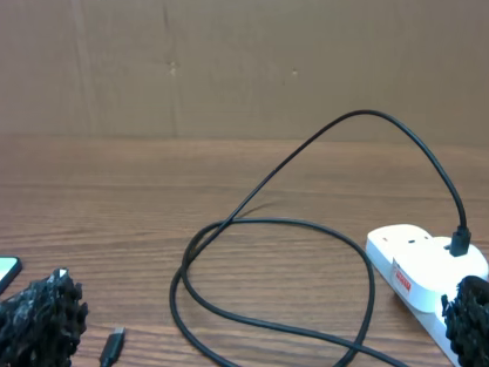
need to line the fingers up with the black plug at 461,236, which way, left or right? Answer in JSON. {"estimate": "right"}
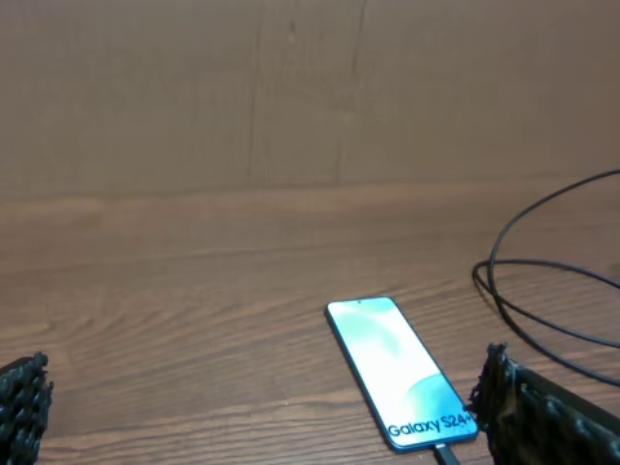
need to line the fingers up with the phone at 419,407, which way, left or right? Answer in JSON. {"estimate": "right"}
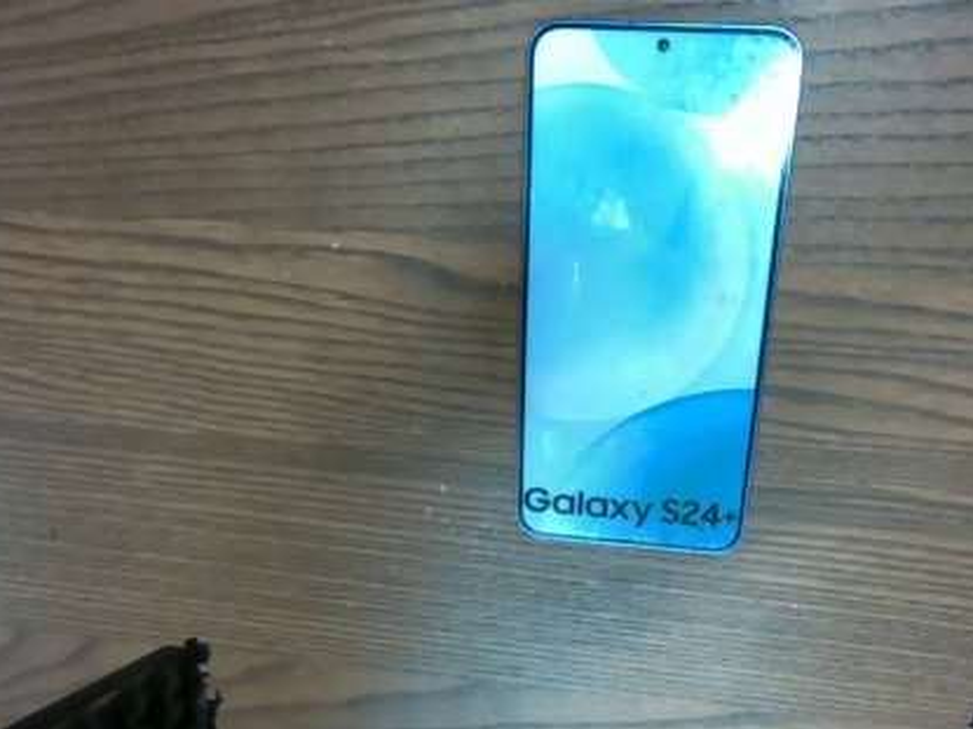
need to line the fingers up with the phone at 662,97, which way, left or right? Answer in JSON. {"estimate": "right"}
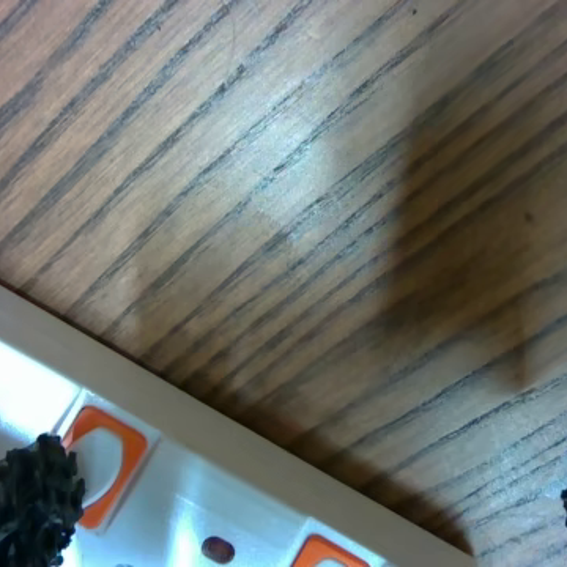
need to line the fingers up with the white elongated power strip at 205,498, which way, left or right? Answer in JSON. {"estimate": "left"}
